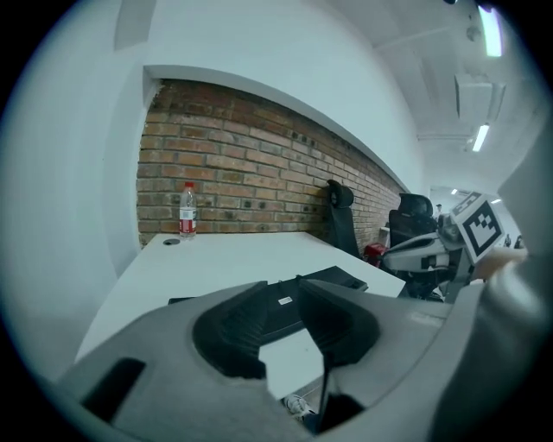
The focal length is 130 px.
is point column 366, row 133 further away than 200 centimetres from cam
=> no
Quick one: depth of point column 257, row 167? (in centimeters) Digits only.
=> 60.0
Which is further off, point column 253, row 235 or point column 286, row 326?
=> point column 253, row 235
What's the depth of point column 343, row 199 in this frame? (in centimeters) Digits only.
=> 69.2
Compared with point column 329, row 159, is point column 327, row 336 closer to the camera?
=> yes
